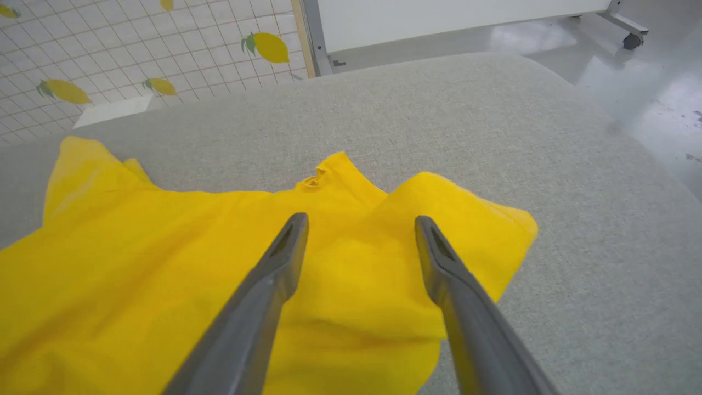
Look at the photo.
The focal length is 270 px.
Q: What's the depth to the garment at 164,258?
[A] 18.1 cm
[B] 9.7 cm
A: A
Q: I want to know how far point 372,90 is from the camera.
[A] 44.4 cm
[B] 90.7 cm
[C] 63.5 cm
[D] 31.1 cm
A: D
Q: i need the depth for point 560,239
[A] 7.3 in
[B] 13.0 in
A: A
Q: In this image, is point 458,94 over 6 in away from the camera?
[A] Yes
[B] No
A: A
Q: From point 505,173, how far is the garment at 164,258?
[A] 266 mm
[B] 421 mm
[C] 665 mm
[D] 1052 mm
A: A
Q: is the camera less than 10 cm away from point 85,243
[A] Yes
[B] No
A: B
